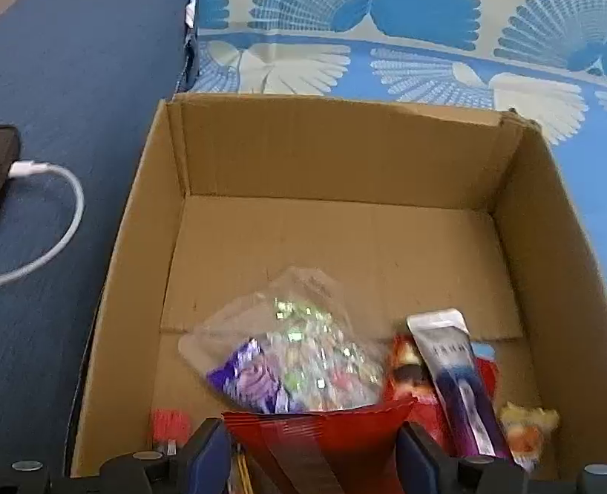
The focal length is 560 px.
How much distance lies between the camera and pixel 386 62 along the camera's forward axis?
0.61 m

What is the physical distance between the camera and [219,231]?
41.8 cm

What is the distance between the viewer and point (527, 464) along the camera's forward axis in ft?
0.94

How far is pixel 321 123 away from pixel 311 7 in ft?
0.87

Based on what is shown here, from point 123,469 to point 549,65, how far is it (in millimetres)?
665

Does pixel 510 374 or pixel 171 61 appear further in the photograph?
pixel 171 61

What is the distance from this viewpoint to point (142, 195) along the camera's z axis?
32.4 cm

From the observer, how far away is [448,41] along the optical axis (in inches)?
23.64

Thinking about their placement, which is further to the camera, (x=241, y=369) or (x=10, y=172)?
(x=241, y=369)

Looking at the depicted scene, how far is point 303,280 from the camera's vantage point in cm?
38.5

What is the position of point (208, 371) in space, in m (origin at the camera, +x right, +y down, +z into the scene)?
(-0.059, 0.076, 0.333)

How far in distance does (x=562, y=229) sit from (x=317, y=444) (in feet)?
0.86

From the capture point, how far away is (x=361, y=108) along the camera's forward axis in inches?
14.88

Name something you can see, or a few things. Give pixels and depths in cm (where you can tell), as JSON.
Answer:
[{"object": "open cardboard box", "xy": [547, 218], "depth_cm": 35.4}, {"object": "purple packet", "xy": [250, 385], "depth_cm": 31.0}, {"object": "red snack packet", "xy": [324, 455], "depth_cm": 14.0}, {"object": "white charging cable", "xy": [36, 264]}]

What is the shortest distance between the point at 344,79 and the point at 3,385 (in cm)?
48.2

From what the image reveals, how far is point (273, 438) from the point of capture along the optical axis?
13.7 cm

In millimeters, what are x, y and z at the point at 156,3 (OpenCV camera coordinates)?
(-142, -238, 487)

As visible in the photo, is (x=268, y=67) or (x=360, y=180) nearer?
(x=360, y=180)
